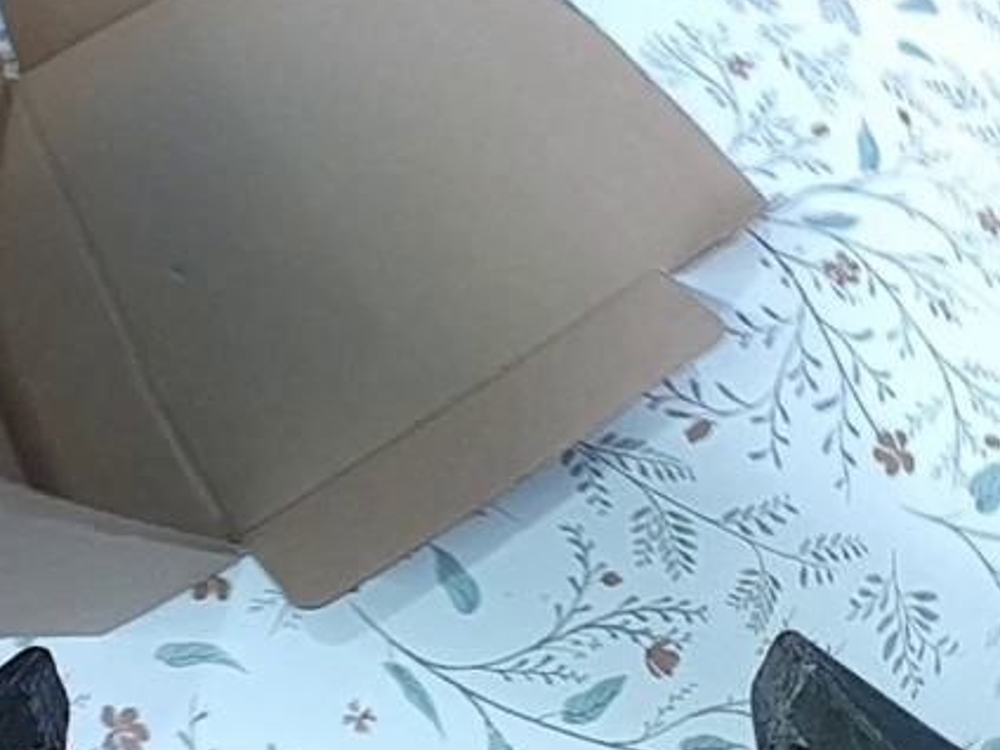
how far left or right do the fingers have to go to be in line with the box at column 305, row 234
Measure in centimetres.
3.6 centimetres left to line up with the box at column 305, row 234.
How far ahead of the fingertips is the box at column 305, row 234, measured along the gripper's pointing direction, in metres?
Roughly 0.226 metres ahead of the tips.
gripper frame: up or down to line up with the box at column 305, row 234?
To aim directly at the box at column 305, row 234, the end effector must shift, in its own frame, down.
